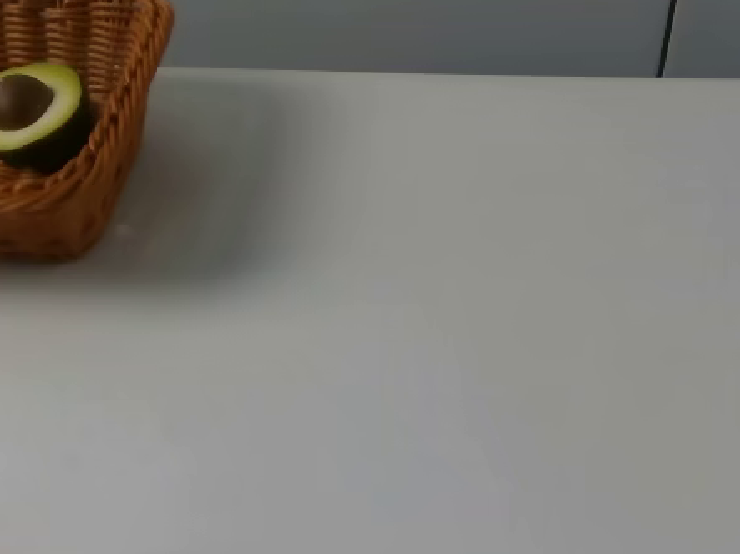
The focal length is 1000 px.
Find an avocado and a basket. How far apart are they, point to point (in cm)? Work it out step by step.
Avocado: pixel (25, 109), depth: about 53.4 cm
Basket: pixel (96, 144), depth: about 49.5 cm
Offset across the image: about 5.8 cm
Depth offset = 53.4 - 49.5 = 3.9 cm
Distance = sqrt(offset across the image^2 + depth offset^2) = sqrt(5.8^2 + 3.9^2) = 7.0 cm
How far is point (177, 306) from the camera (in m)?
0.517
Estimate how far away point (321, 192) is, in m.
0.580
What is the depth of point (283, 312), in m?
0.515
